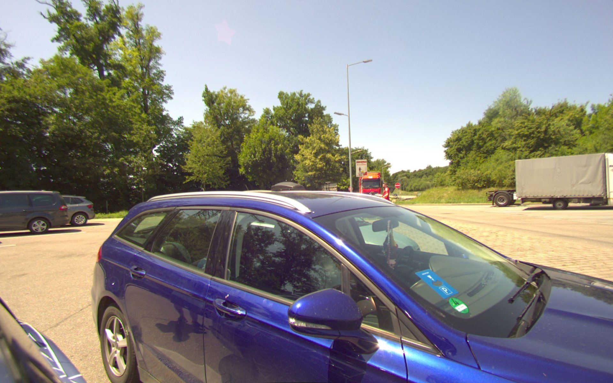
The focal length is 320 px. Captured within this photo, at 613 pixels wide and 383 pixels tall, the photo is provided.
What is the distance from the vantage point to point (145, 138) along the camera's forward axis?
28.0 m

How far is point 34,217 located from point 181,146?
90.9 feet

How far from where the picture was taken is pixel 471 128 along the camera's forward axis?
4738cm

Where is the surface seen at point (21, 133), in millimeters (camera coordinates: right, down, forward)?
(-19069, -3781, 21692)

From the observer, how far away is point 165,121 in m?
36.9

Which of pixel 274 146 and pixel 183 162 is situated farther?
pixel 183 162

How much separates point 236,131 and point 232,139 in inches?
91.7

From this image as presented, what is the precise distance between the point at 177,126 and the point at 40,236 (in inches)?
1293

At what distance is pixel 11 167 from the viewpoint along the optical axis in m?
21.1

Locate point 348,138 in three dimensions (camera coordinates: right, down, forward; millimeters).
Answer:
(4030, -4321, 27293)

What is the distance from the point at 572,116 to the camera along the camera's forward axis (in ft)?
126

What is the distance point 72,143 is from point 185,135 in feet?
58.0

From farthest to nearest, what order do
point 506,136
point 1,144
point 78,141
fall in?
point 506,136 → point 78,141 → point 1,144

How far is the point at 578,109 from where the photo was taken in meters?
37.7

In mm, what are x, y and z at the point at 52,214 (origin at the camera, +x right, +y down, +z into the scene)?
(-10107, 929, 12937)

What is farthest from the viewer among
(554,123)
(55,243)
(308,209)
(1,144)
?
(554,123)

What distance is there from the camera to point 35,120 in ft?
85.6

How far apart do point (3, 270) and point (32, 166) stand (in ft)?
68.0

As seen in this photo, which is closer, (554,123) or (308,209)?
(308,209)

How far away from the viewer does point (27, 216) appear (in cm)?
1240

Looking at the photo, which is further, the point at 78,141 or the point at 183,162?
the point at 183,162

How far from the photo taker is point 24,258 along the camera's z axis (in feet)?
25.7

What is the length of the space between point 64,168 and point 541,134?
46.3 m
